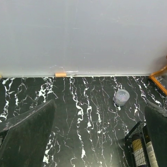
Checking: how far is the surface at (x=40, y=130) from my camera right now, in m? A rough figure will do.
0.12 meters

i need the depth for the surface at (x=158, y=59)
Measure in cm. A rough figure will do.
77 centimeters

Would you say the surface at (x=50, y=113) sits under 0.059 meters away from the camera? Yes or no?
No

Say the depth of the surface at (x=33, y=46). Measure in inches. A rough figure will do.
25 inches

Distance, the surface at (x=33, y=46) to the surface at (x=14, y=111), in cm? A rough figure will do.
26 centimeters

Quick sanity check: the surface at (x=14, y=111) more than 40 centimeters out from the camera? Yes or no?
Yes

